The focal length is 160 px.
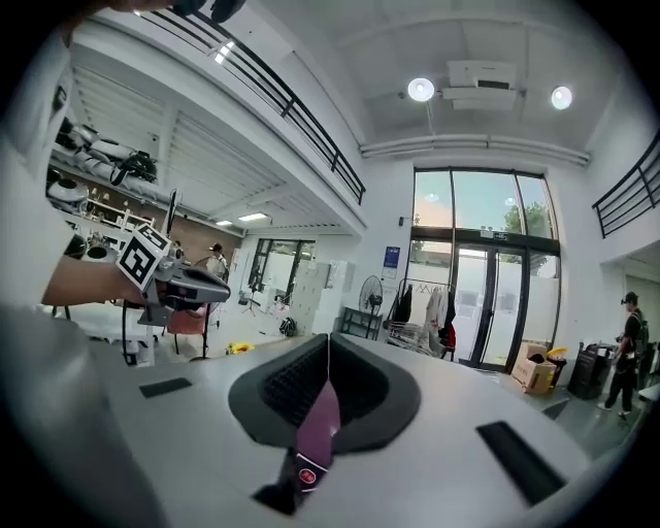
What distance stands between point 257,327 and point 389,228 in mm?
3854

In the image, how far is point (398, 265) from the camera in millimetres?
3081

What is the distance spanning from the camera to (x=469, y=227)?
8.670 feet

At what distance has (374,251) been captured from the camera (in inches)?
134.96

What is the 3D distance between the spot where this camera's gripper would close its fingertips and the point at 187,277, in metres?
0.277

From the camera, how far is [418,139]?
2.878 meters

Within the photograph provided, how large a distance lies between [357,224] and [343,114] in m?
2.740

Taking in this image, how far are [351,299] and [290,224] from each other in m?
3.024

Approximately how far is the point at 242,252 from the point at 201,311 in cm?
410.6

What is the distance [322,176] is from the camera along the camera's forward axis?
7.072ft

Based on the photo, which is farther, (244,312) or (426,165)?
(244,312)

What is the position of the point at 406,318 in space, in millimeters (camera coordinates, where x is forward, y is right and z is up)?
(2600, 1393, -1079)

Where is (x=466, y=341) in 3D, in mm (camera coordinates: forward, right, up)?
(2266, 2655, -1616)

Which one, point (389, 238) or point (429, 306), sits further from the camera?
point (389, 238)

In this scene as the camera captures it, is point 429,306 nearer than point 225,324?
Yes

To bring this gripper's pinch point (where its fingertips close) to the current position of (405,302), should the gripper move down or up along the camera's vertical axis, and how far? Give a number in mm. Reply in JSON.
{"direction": "down", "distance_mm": 743}

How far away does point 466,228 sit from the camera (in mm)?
2648

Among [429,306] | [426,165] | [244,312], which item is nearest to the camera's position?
[429,306]

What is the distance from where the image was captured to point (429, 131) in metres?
2.979

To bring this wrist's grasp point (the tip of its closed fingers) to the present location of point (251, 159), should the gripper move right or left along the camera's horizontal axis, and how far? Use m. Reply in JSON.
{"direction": "left", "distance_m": 1.159}

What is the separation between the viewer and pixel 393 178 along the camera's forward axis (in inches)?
141.73

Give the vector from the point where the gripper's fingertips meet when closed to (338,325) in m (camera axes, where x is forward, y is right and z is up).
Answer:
(3.032, 0.175, -1.339)

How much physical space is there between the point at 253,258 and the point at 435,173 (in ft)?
20.872

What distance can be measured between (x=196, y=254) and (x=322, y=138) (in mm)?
5601

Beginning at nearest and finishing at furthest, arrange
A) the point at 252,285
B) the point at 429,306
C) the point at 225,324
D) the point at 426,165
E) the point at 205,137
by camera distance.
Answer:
the point at 205,137, the point at 429,306, the point at 225,324, the point at 426,165, the point at 252,285

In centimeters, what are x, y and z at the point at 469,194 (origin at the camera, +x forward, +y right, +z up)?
(273.0, 319.1, 149.4)

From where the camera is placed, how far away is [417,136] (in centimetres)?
318.4
